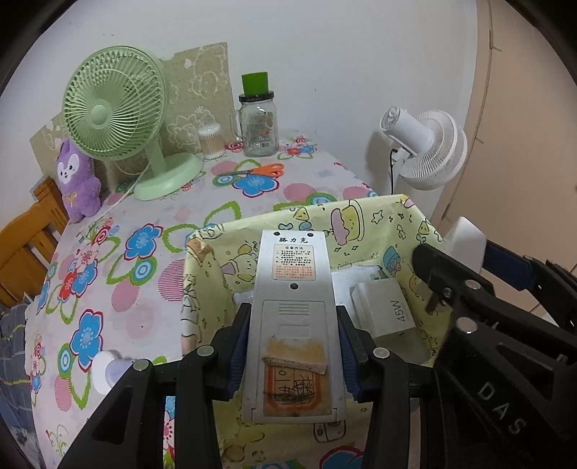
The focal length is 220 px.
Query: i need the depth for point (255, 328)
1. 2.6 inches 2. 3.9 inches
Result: 2. 3.9 inches
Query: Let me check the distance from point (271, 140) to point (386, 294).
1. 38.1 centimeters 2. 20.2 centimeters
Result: 1. 38.1 centimeters
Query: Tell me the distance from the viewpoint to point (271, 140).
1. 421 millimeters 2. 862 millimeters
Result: 1. 421 millimeters
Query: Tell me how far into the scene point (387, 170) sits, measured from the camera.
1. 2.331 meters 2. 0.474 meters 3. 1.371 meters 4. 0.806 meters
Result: 4. 0.806 meters
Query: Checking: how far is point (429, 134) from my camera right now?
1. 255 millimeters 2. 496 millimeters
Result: 2. 496 millimeters
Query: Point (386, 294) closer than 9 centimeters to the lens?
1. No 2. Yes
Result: 1. No
